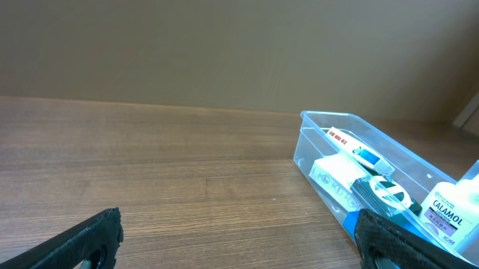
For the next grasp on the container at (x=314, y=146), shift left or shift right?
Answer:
Pretty sure it's right.
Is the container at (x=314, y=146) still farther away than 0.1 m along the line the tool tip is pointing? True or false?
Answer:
true
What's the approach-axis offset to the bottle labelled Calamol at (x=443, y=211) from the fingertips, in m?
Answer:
About 0.153 m.
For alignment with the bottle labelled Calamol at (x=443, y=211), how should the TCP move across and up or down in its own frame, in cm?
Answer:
You'd move 25.0 cm to the right and 14.2 cm down.
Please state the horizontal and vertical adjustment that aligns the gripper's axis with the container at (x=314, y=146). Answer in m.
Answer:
The alignment correction needed for the container at (x=314, y=146) in the end effector's frame is 0.126 m to the right and 0.124 m down.
